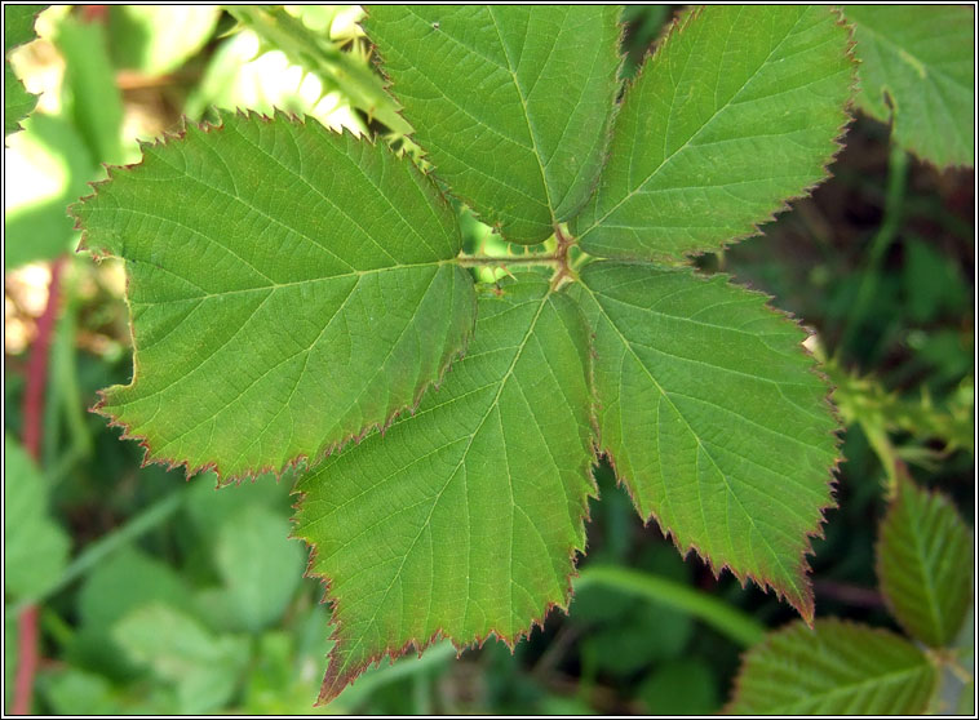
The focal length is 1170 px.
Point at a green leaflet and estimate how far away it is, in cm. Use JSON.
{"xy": [463, 496], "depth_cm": 16.7}
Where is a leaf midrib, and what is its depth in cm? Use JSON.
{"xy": [447, 484], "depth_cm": 16.7}
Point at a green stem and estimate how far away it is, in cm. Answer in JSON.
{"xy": [677, 600], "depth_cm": 25.1}
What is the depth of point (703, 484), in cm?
17.1
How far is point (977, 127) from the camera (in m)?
0.213
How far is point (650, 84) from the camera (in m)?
0.167
